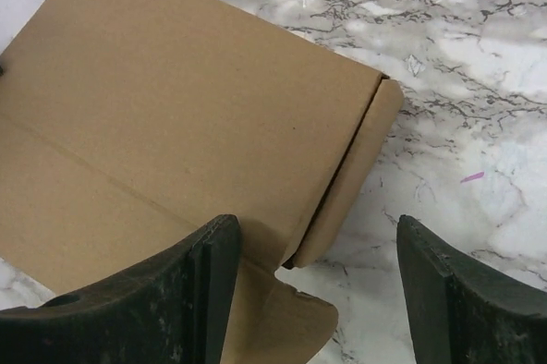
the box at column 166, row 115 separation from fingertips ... 8.1 centimetres
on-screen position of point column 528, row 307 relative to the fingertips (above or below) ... below
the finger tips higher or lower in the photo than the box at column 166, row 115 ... lower
